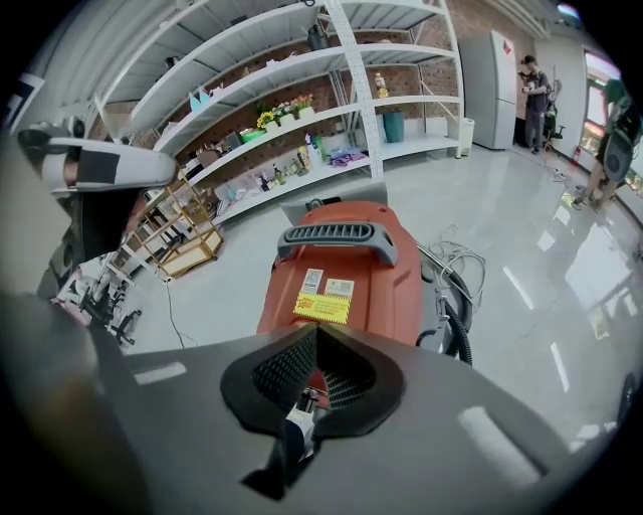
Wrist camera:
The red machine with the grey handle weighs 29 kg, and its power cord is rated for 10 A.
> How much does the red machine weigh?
The red machine weighs 29 kg.
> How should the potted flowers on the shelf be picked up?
Grip each one gently by its pot and keep it upright so the flowers aren't crushed.
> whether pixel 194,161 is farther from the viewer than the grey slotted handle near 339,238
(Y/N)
Y
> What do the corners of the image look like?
Dark and blacked out
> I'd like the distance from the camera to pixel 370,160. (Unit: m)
~0.991 meters
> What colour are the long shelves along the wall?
White
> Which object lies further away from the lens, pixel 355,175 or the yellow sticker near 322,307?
Pixel 355,175
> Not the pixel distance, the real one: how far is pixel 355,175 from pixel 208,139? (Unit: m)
~1.523 meters
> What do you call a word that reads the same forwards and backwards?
A palindrome
